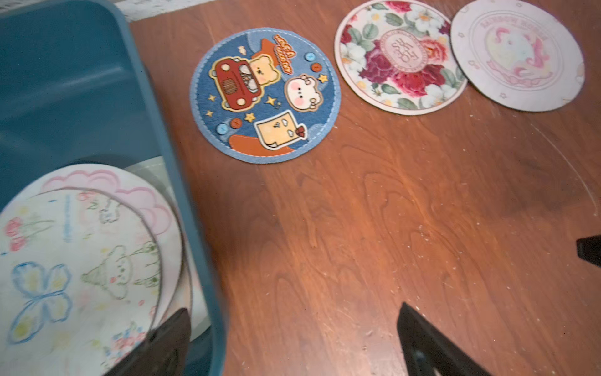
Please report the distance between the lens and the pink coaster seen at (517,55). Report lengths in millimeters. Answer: Looks like 283 mm.
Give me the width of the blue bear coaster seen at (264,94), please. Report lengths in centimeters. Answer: Best guess: 18.3 cm.
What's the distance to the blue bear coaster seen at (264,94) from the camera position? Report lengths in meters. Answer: I'd estimate 0.262 m.
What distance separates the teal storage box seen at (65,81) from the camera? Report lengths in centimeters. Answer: 24.5 cm, roughly.
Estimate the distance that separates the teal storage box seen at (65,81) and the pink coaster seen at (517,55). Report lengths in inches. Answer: It's about 22.5 in.
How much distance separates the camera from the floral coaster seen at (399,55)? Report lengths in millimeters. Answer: Around 281 mm.
